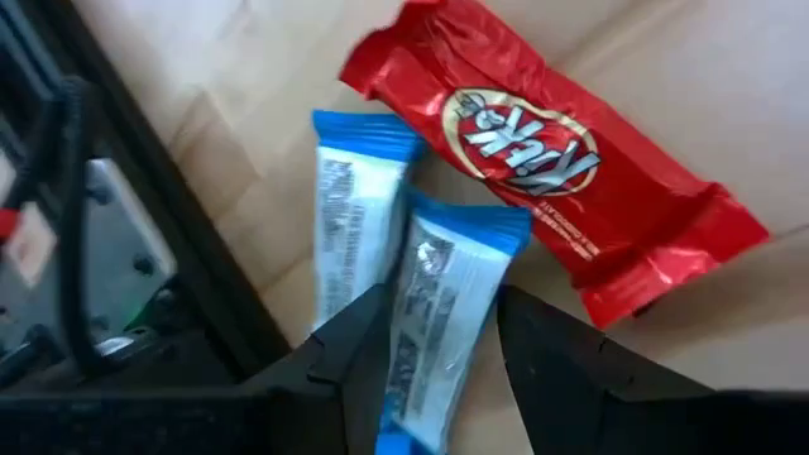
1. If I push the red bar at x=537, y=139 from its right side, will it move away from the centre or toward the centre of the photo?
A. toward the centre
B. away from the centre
A
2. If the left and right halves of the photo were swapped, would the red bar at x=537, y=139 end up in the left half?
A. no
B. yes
B
